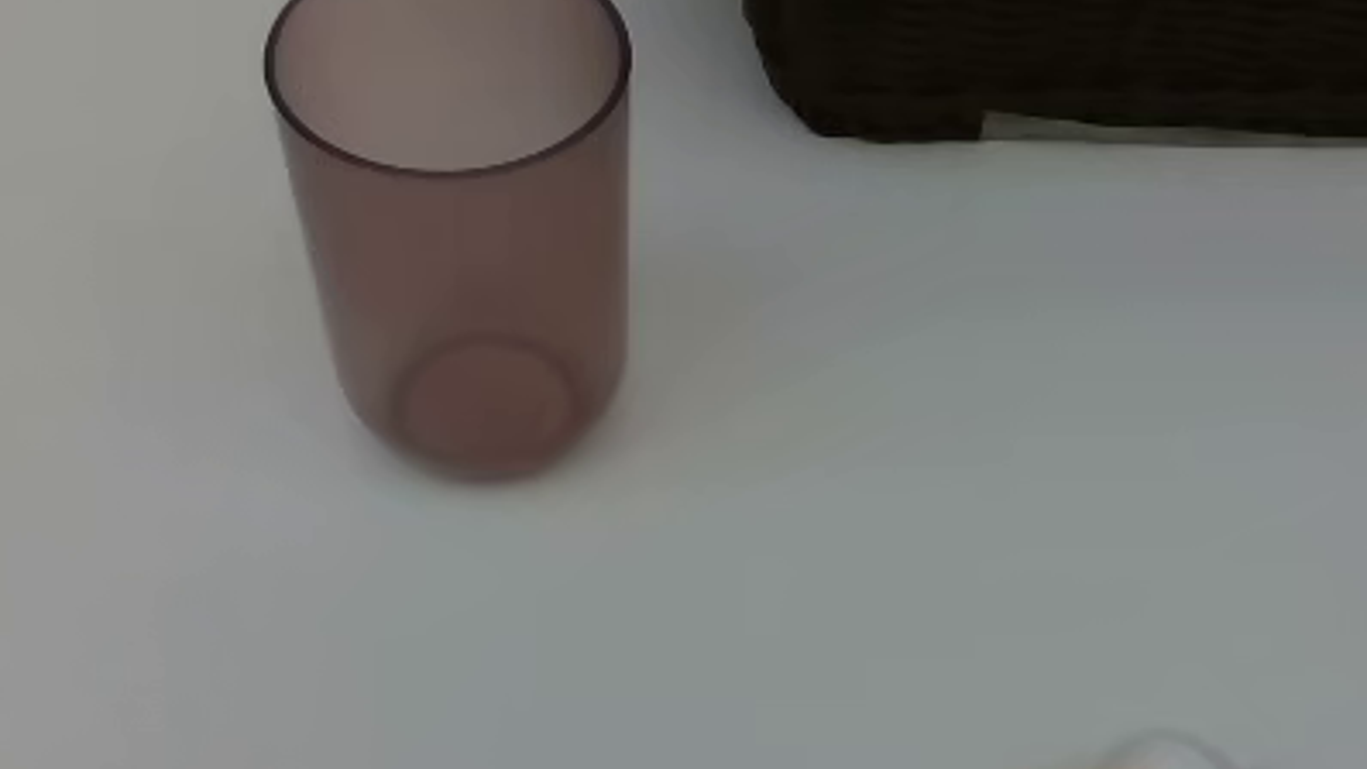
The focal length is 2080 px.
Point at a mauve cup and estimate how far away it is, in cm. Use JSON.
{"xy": [448, 73], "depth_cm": 43.8}
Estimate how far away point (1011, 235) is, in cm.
51.7
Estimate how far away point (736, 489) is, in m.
0.468
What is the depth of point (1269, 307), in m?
0.508
